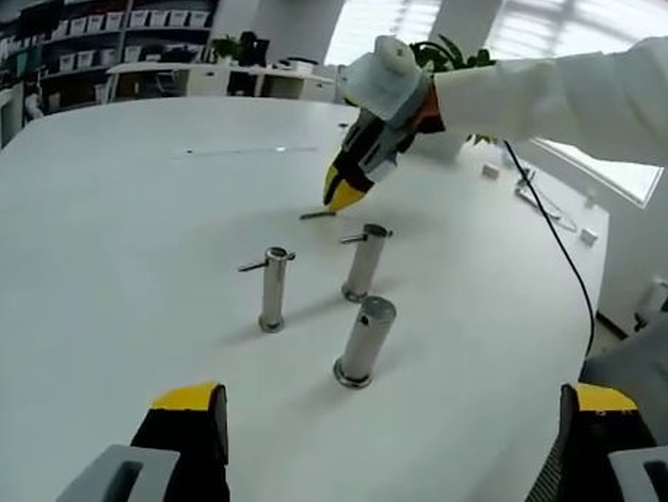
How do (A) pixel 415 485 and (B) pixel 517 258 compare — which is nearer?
(A) pixel 415 485

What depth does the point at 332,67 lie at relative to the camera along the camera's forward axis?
11.505ft

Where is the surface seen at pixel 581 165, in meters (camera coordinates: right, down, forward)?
(1.741, -0.644, 1.627)

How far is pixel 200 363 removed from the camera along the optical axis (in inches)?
6.99

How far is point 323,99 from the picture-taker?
2979 millimetres

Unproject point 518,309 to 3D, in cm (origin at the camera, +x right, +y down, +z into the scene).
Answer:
(20.2, 6.5, 29.3)

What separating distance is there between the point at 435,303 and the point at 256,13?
17.817 feet

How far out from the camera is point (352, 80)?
24.4cm

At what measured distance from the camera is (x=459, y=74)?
0.829 feet

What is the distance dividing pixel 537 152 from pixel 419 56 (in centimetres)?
172.0

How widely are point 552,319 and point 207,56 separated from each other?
3646mm

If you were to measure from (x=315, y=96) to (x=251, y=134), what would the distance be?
2.699 meters

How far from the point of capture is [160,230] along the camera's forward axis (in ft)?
0.908

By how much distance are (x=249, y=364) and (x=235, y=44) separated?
3291mm

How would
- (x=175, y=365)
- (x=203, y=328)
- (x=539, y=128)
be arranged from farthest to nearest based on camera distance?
(x=539, y=128) > (x=203, y=328) > (x=175, y=365)

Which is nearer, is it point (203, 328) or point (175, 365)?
point (175, 365)

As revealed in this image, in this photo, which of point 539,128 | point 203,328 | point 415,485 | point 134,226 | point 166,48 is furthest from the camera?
point 166,48

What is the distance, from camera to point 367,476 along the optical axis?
137mm

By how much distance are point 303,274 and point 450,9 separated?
3097mm

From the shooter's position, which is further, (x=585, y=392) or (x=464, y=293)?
(x=464, y=293)

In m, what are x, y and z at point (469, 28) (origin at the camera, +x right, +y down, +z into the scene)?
(1.087, -1.993, 2.005)

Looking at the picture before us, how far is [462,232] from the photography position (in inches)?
16.68

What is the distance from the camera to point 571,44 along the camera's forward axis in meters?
1.404
